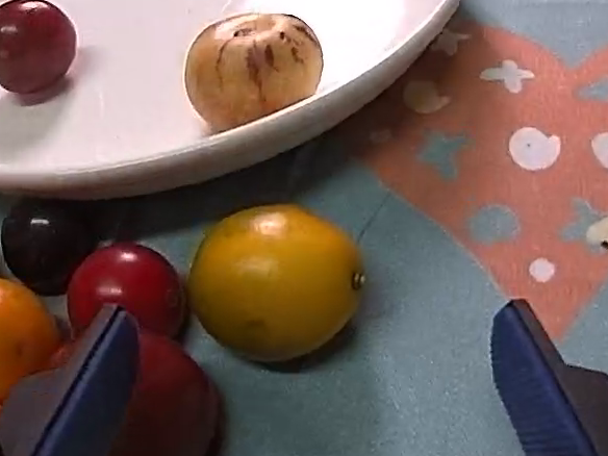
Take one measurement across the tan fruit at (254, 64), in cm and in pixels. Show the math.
Real size ≈ 4.4 cm
Opposite edges: (185, 88), (319, 43)
Size in pixels = √((319 − 185)² + (88 − 43)²) = 141 px
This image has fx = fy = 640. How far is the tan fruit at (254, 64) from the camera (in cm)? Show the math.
Depth = focal length × real size / size in pixels = 640 × 4.4 / 141 = 20.0 cm
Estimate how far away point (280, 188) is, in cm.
20.1
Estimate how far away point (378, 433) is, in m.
0.139
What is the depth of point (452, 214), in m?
0.183
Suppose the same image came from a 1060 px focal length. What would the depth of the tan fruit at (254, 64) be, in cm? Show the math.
Depth = focal length × real size / size in pixels = 1060 × 4.4 / 141 = 33.1 cm
